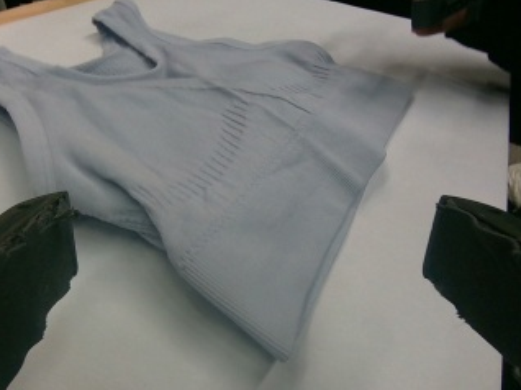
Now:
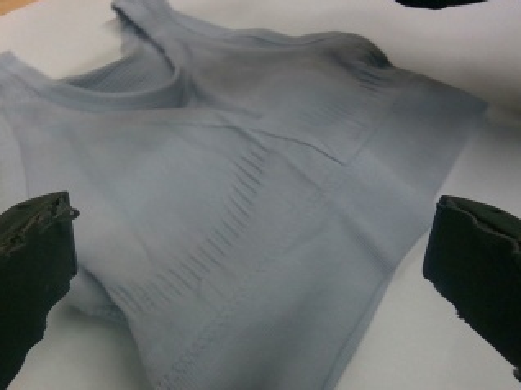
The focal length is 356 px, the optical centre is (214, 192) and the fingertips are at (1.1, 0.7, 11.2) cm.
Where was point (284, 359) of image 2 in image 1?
[282, 251]
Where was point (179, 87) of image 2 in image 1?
[161, 73]
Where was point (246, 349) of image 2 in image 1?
[250, 239]
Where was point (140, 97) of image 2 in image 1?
[129, 79]
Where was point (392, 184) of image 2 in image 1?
[350, 129]
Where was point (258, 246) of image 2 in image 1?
[249, 169]
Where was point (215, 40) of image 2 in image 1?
[186, 46]
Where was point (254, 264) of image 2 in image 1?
[248, 181]
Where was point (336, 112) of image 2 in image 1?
[298, 88]
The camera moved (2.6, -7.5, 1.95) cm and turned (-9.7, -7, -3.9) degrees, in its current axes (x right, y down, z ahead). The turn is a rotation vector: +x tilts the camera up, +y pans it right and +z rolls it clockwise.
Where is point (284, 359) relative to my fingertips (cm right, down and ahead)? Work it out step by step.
In image 1: (282, 251)
Lens distortion: small
With the camera's turn undone = (282, 251) rotated by (9.7, 7, 3.9) degrees = (325, 197)
Parallax in y = 197 − 359 = -162 px
Pixels from centre = 197 − 192 = 5 px
Depth = (focal length × move down − pixels from centre × move ahead) / parallax = (356 × (-7.5) − 5 × 1.95) / (-162) = (-2670 − 9.75) / (-162) = -2679.75 / (-162) = 16.5 cm
Right of the camera = (x − centre x) × depth / focal length = (284 − 214) × 16.5 / 356 = 3.2 cm
Down from the camera = (y − centre y) × depth / focal length = (359 − 192) × 16.5 / 356 = 7.7 cm
From the fingertips = (right, down, depth) − fingertips = (3.2, 7.7, 16.5) − (1.1, 0.7, 11.2) = (2.1, 7.0, 5.3) cm
Between the fingers? no
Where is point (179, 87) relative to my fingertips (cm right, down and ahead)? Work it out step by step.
In image 1: (161, 73)
Lens distortion: small
With the camera's turn undone = (161, 73) rotated by (9.7, 7, 3.9) degrees = (213, 1)
Parallax in y = 1 − 87 = -86 px
Pixels from centre = 1 − 192 = -191 px
Depth = (focal length × move down − pixels from centre × move ahead) / parallax = (356 × (-7.5) − (-191) × 1.95) / (-86) = (-2670 − (-372.45)) / (-86) = -2297.55 / (-86) = 26.7 cm
Right of the camera = (x − centre x) × depth / focal length = (179 − 214) × 26.7 / 356 = -2.6 cm
Down from the camera = (y − centre y) × depth / focal length = (87 − 192) × 26.7 / 356 = -7.9 cm
From the fingertips = (right, down, depth) − fingertips = (-2.6, -7.9, 26.7) − (1.1, 0.7, 11.2) = (-3.7, -8.6, 15.5) cm
Between the fingers? no
